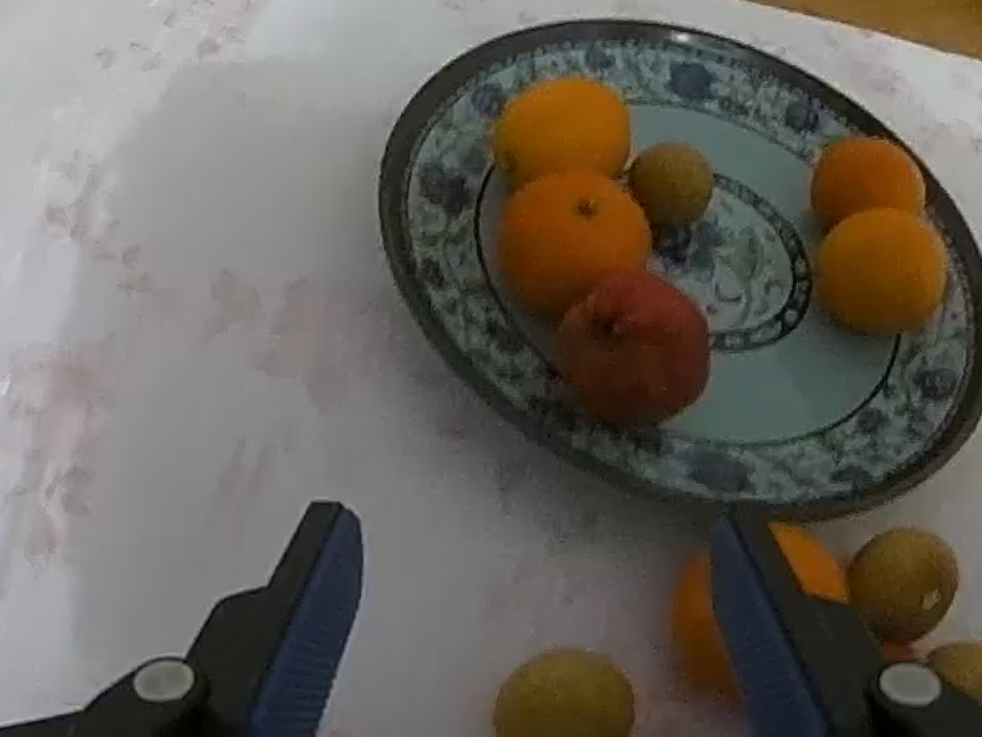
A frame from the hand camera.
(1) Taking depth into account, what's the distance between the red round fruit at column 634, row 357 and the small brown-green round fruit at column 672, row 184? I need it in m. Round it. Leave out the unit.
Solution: 0.07
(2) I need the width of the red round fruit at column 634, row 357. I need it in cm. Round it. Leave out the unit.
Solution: 3
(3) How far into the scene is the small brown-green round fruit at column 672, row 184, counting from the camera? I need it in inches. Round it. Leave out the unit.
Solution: 8
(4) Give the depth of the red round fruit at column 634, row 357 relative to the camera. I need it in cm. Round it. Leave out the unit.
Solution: 16
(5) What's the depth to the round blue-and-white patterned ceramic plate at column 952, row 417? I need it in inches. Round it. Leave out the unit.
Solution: 7
